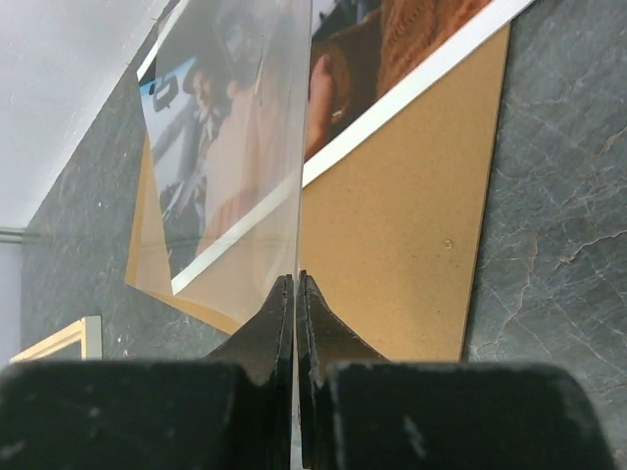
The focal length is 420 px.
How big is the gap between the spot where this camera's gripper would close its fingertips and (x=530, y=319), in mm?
112

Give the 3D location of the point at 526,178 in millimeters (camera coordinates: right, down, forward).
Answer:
(98, -26, 197)

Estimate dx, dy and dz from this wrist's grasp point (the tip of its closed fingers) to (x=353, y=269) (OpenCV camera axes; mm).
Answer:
(30, 4, 109)

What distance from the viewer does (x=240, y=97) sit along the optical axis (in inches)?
14.21

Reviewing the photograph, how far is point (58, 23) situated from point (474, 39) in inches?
20.64

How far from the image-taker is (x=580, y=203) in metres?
0.18

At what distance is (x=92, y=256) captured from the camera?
58.9 cm

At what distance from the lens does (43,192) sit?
0.84 meters

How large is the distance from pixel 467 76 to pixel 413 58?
0.125 feet

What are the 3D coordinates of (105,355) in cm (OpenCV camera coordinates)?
(-26.2, 15.2, 52.3)

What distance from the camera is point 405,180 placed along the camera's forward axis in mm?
240

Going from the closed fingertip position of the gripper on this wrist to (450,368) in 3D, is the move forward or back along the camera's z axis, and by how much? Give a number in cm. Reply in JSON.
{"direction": "back", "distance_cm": 11.5}

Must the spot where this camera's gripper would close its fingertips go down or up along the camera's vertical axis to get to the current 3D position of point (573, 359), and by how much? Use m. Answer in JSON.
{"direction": "down", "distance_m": 0.035}

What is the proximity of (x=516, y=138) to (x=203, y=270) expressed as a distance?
0.27 m

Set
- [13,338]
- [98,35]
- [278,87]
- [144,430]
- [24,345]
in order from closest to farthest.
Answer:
[144,430]
[278,87]
[98,35]
[24,345]
[13,338]

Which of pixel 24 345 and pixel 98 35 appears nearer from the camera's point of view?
pixel 98 35

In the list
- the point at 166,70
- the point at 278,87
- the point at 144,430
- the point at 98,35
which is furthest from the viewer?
the point at 98,35

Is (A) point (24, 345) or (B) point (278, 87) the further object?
(A) point (24, 345)

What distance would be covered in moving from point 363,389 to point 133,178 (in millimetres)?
535

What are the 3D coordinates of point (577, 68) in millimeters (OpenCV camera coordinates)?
(115, -73, 187)

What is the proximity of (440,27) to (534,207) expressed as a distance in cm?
11.2

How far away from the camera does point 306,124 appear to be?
0.30m

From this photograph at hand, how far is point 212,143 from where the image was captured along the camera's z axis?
385 millimetres

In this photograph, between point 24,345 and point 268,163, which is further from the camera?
point 24,345

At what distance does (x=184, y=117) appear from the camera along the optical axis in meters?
0.43

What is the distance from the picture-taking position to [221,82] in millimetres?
383

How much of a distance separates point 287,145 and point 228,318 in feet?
0.48
